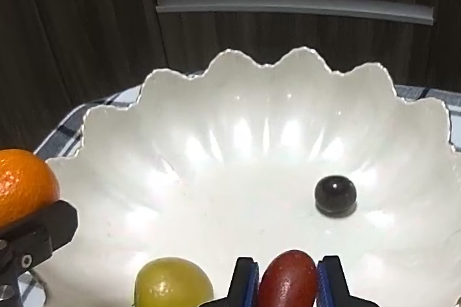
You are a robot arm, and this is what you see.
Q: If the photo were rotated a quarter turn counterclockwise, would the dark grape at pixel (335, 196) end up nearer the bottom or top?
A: top
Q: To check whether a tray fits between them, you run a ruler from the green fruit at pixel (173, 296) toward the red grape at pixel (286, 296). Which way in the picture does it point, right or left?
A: right
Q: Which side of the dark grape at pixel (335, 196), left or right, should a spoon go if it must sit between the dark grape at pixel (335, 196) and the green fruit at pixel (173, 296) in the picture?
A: left
